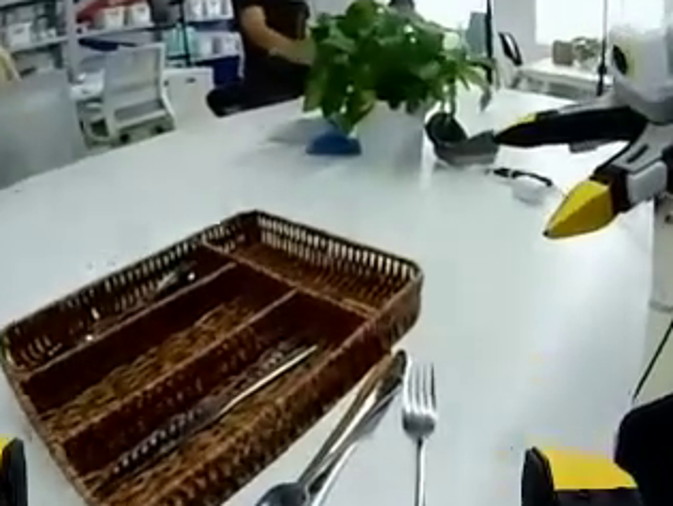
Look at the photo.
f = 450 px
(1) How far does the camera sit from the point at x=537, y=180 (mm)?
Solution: 697 mm
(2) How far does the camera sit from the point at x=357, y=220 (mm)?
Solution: 648 mm
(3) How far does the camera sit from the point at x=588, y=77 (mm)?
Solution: 2591 mm
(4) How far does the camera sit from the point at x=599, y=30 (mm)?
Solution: 3673 mm
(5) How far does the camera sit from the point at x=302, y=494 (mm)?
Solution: 262 mm
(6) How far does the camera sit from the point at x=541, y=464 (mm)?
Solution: 93 mm
